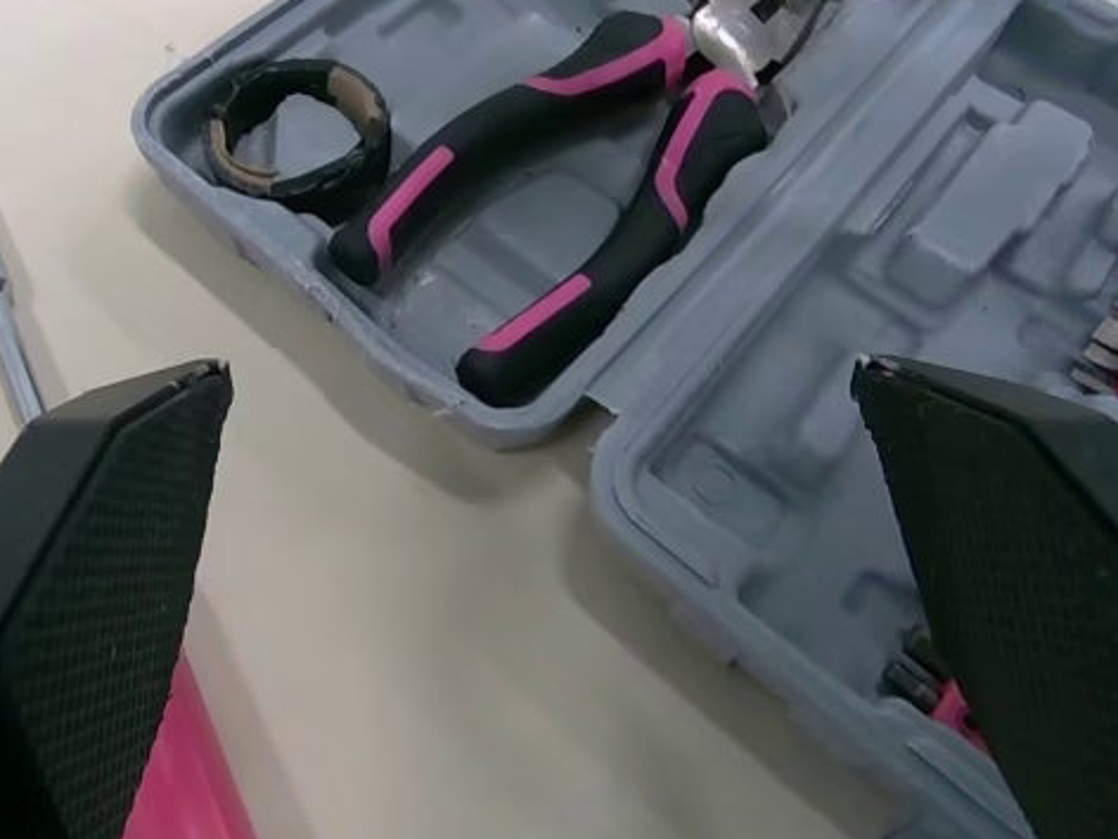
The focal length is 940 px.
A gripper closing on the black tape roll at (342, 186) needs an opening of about 4 cm.
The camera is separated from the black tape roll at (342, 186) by 21 cm.
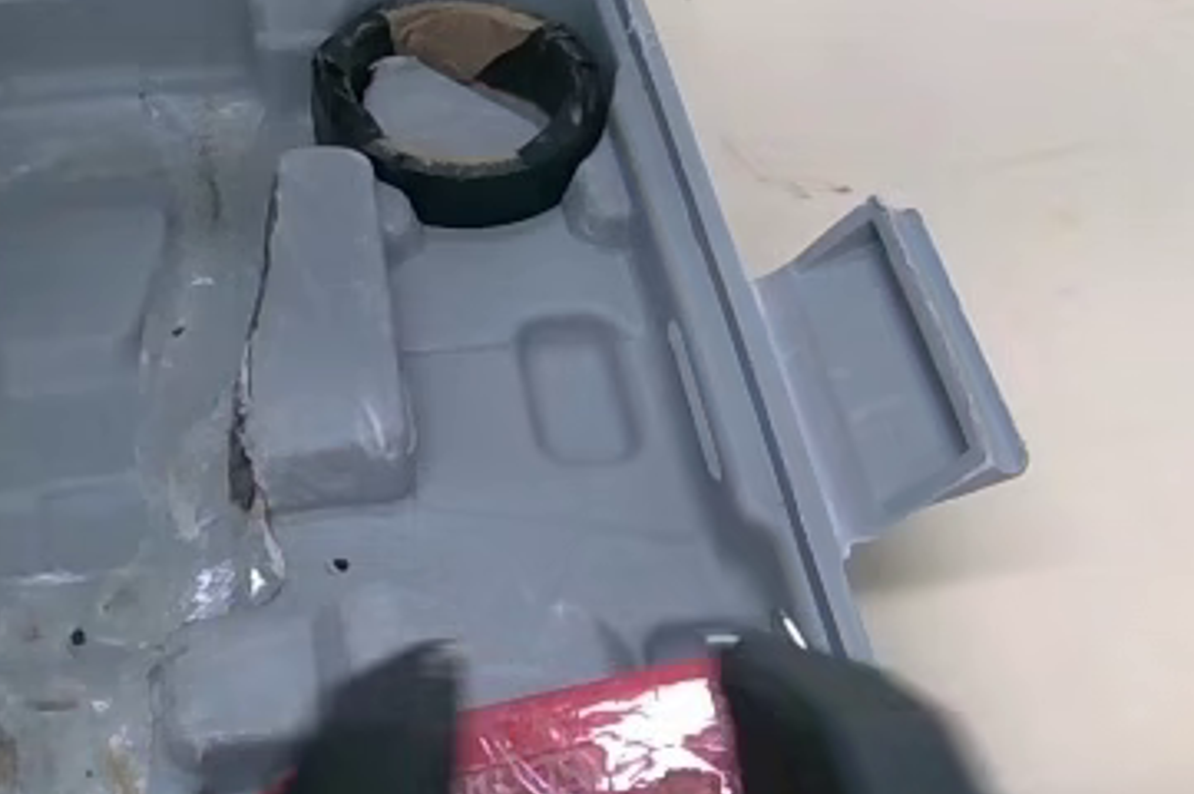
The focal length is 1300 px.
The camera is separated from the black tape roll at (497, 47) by 21 cm.
